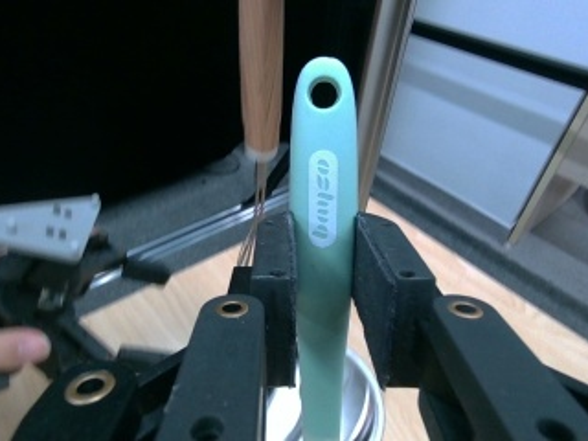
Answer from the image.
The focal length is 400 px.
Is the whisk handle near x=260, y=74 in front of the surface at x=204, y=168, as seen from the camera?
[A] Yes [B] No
A

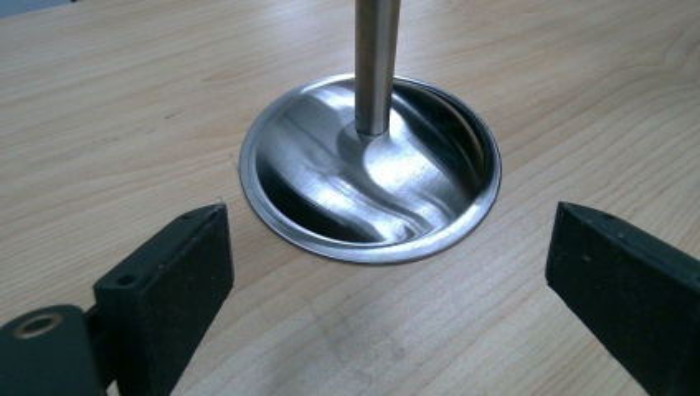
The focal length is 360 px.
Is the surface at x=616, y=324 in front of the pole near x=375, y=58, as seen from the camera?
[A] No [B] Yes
B

